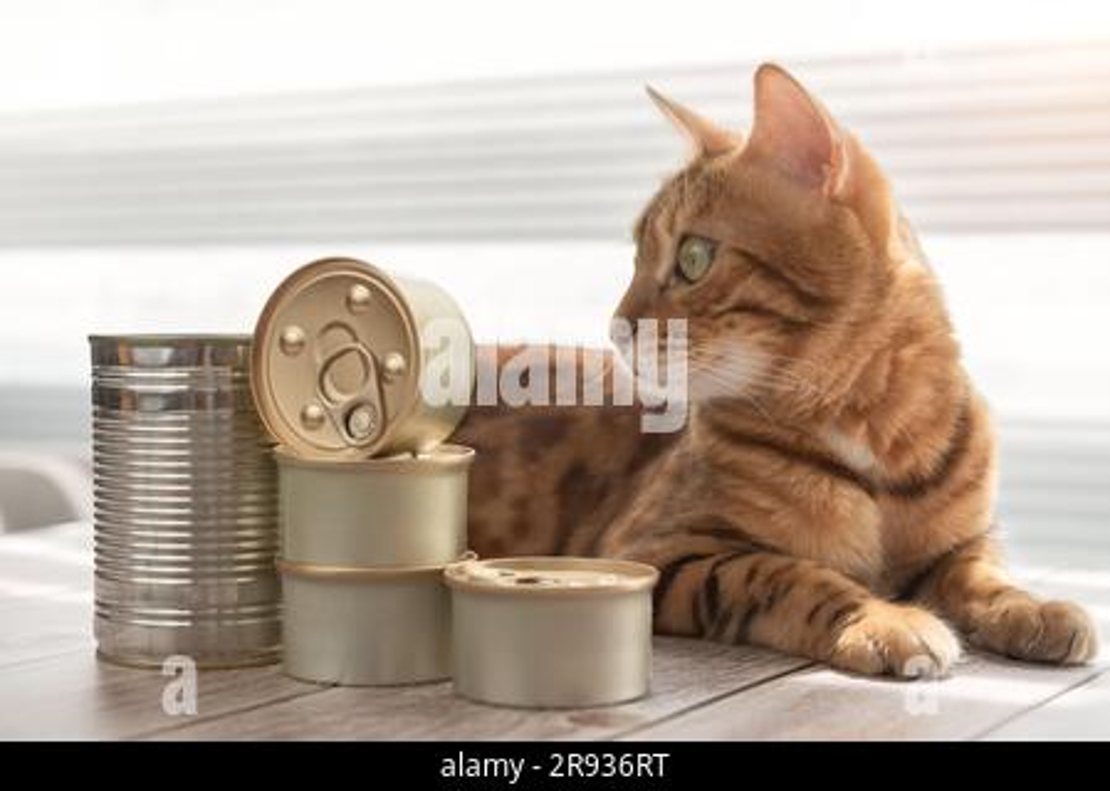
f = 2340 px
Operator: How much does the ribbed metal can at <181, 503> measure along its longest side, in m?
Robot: 0.120m end to end.
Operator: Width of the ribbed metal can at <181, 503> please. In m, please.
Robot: Probably around 0.066m.
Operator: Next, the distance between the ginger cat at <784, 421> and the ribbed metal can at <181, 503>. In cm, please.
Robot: 25.9cm
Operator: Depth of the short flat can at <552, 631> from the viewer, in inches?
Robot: It's about 31.5in away.
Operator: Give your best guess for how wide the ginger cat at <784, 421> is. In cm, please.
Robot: That'd be about 21.3cm.
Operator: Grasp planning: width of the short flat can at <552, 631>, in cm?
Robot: That'd be about 6.8cm.
